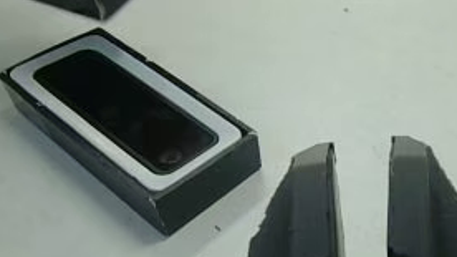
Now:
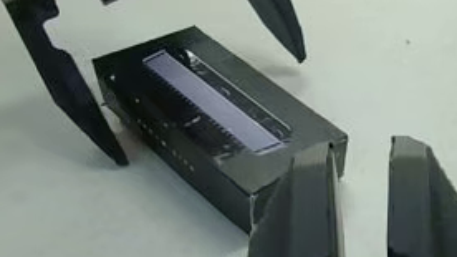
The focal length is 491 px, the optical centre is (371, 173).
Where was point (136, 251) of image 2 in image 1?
out of view
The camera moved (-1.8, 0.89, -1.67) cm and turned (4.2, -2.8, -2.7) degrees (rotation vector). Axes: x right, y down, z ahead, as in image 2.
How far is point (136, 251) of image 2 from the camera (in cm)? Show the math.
Same point in image 1: out of view, so can't triangulate
Depth ~ 19.3 cm
